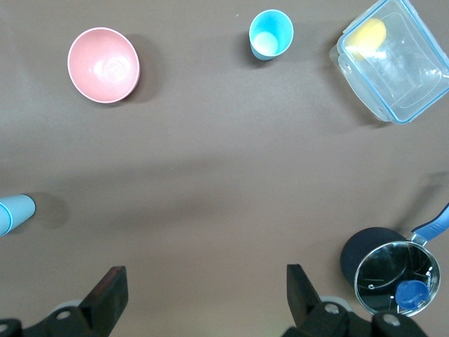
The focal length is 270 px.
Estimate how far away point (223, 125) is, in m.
0.574
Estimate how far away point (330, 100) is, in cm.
56.0
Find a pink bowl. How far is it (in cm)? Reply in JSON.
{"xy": [102, 64], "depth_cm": 54.8}
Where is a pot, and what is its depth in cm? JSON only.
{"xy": [385, 270], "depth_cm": 59.0}
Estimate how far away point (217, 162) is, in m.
0.589
